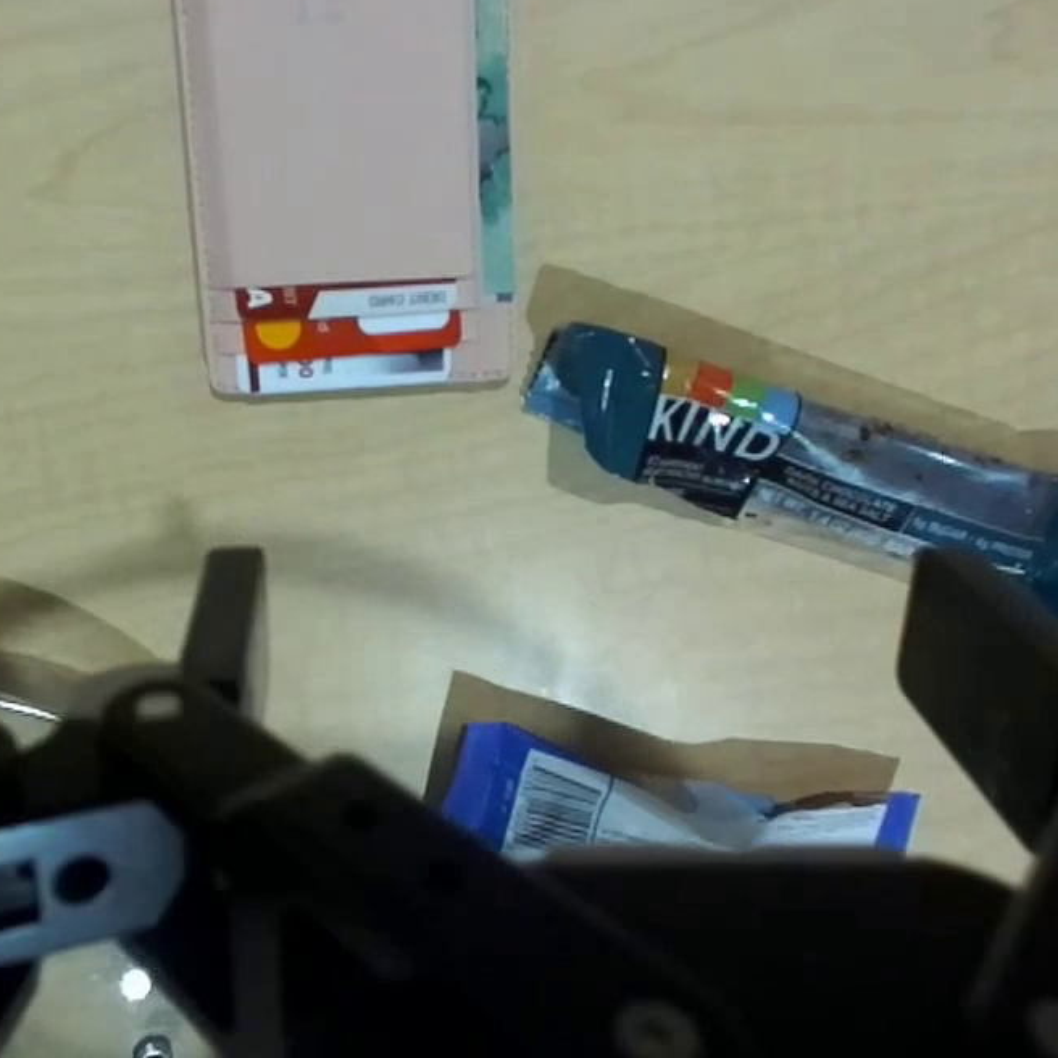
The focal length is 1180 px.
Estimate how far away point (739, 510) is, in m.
0.31
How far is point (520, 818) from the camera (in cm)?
33.3
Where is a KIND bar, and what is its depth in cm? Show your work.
Position in the image: (784, 463)
Opposite edges: (819, 539), (856, 415)
Span in pixels = √((856 − 819)² + (539 − 415)²) = 129 px
Physical span ≈ 3.5 cm
Depth = focal length × physical span ÷ span in pixels = 1180 × 3.5 ÷ 129 = 32.0 cm
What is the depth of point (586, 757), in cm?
34.2
